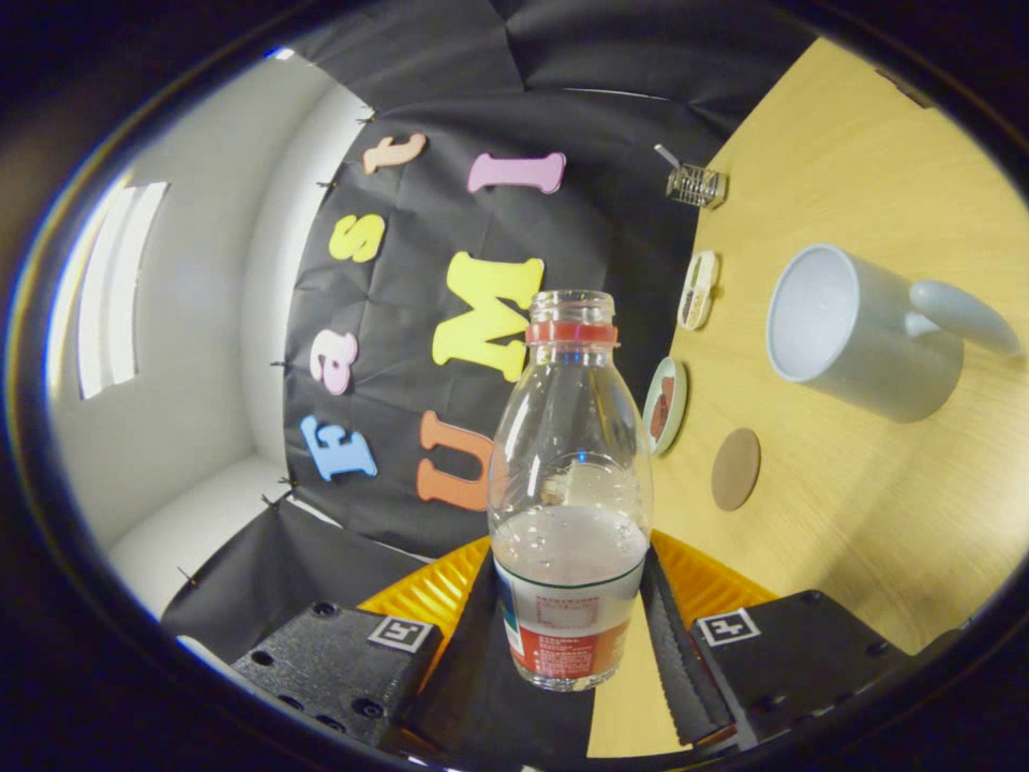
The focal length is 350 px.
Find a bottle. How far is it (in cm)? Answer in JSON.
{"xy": [570, 489], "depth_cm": 9.7}
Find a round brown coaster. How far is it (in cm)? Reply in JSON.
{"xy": [737, 457], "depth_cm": 39.7}
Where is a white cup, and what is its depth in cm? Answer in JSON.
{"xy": [847, 296], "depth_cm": 12.8}
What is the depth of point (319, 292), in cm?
103.4
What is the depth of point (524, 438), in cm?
10.1
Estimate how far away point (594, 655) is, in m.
0.10
